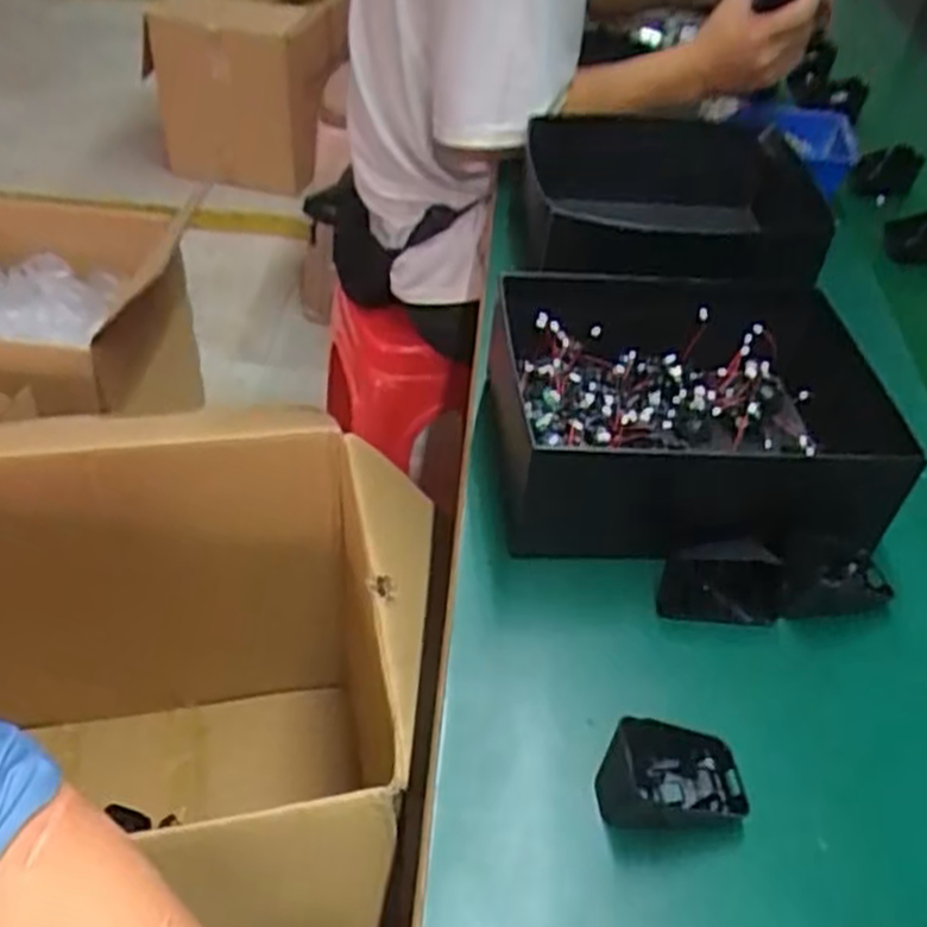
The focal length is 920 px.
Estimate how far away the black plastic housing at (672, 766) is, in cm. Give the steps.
Opposite edges: (595, 786), (744, 787)
True size ≈ 7.3 cm
Size in pixels = √((744 − 595)² + (787 − 786)²) = 149 px
Distance = focal length × true size / size in pixels = 920 × 7.3 / 149 = 45.1 cm
